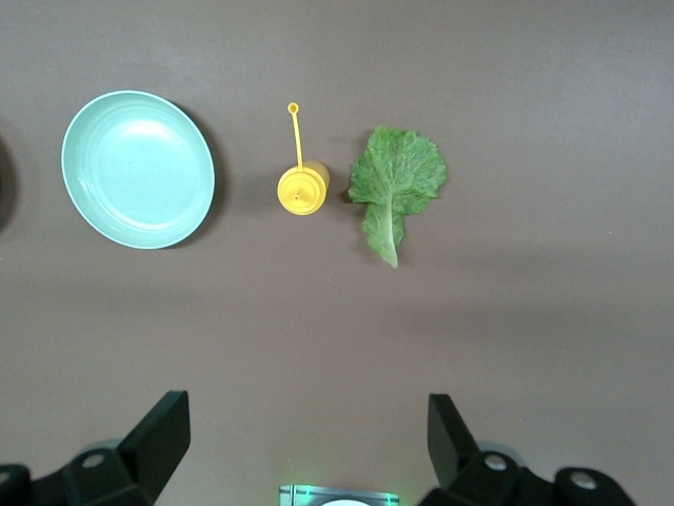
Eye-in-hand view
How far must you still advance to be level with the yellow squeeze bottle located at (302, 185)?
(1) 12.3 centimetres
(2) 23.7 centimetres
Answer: (2)
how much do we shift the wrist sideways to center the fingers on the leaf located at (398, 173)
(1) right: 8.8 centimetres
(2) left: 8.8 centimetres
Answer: (1)
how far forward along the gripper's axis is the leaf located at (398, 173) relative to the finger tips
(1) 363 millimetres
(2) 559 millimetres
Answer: (1)
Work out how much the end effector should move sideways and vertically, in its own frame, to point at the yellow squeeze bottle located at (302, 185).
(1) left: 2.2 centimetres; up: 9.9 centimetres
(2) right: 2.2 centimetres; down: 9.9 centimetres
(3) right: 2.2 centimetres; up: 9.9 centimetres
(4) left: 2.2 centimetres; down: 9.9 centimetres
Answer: (1)
